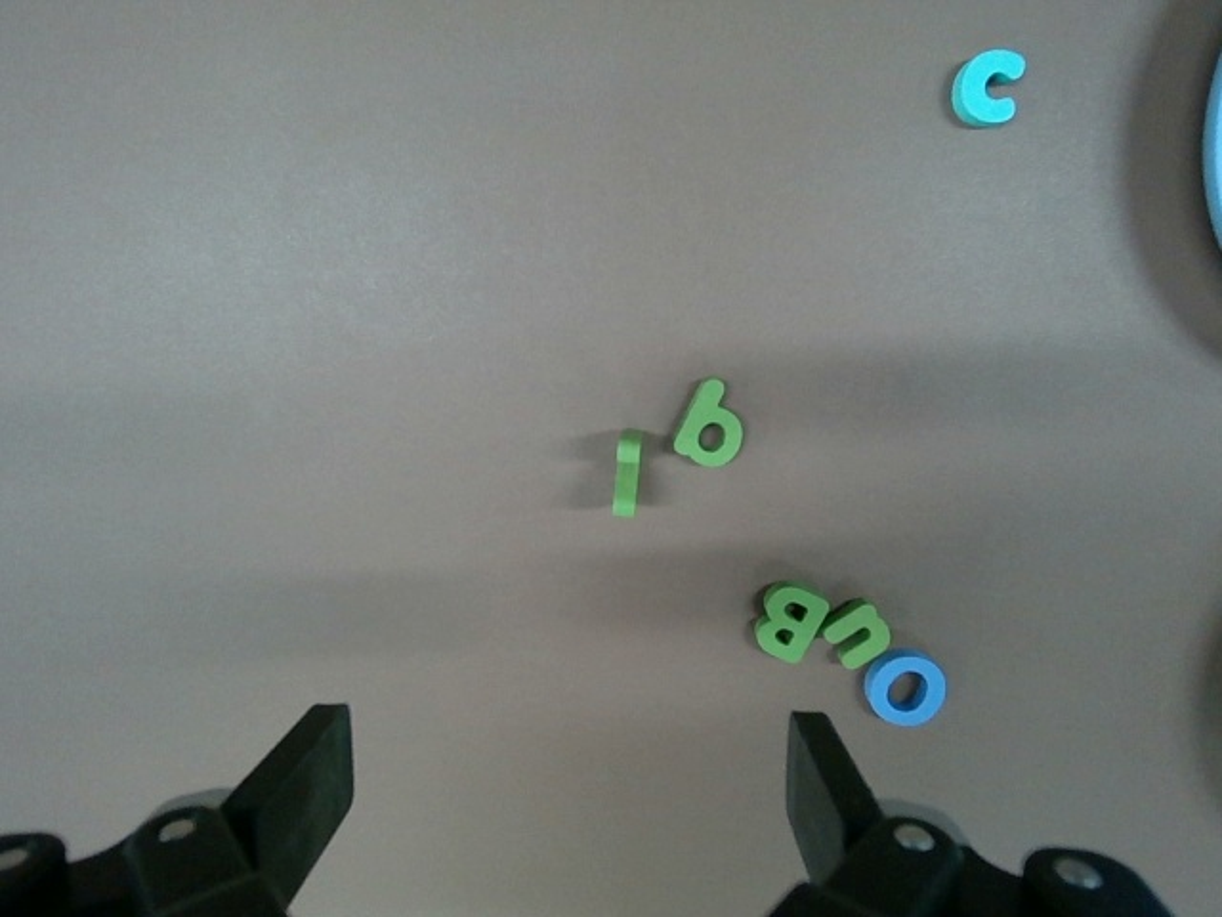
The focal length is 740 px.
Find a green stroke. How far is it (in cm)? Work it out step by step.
Location: (627, 474)
Edges: (623, 517), (631, 433)
Size in the image = √((631 - 623)² + (517 - 433)²) = 84 px
True size ≈ 3.3 cm
Distance from the camera = focal length · true size / size in the image = 740 · 3.3 / 84 = 29.1 cm
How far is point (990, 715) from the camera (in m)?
0.33
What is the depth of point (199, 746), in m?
0.33
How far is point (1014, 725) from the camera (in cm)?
32.6
